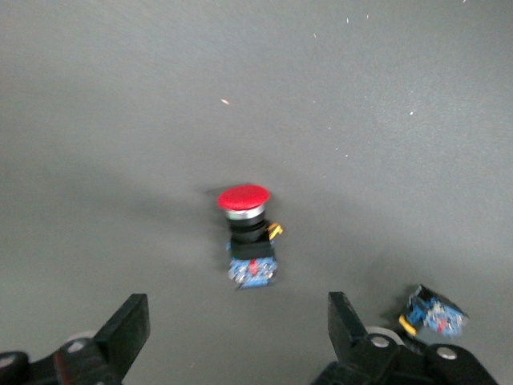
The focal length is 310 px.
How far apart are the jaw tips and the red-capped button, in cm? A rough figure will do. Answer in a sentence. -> The red-capped button is located 7 cm from the end effector's fingertips.
